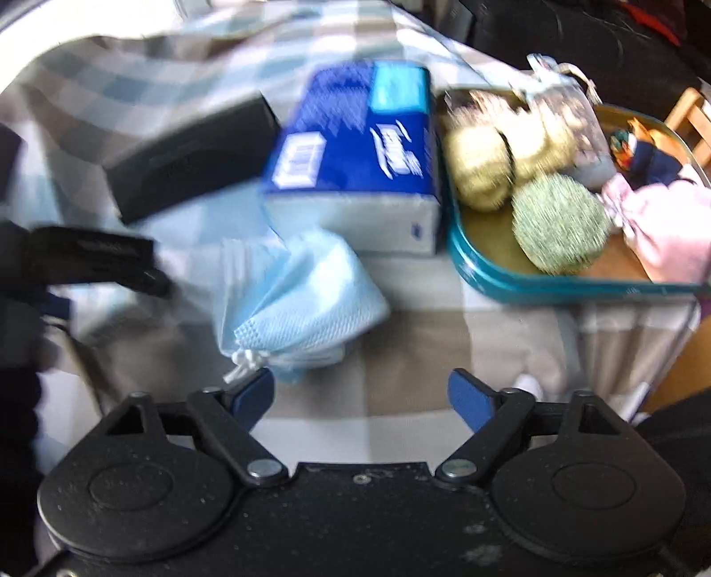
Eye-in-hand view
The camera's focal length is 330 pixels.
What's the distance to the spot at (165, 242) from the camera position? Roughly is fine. 0.23 m
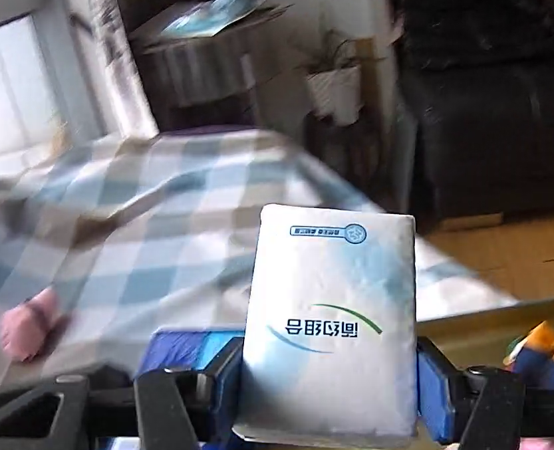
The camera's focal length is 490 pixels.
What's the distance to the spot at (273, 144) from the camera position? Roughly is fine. 0.83 m
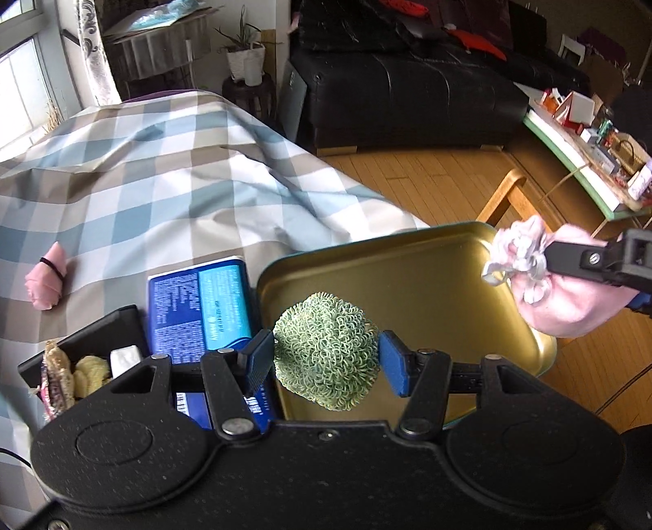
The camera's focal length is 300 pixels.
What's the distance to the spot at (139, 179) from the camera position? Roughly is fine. 0.40 m
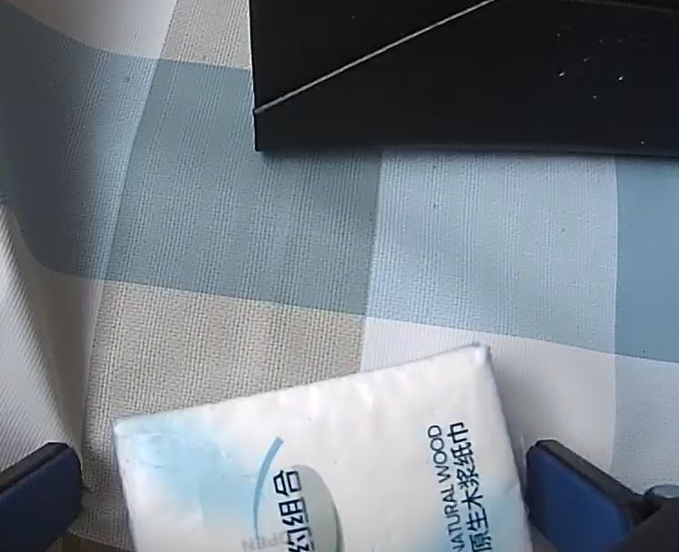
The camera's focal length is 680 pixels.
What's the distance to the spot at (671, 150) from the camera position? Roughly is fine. 0.16 m
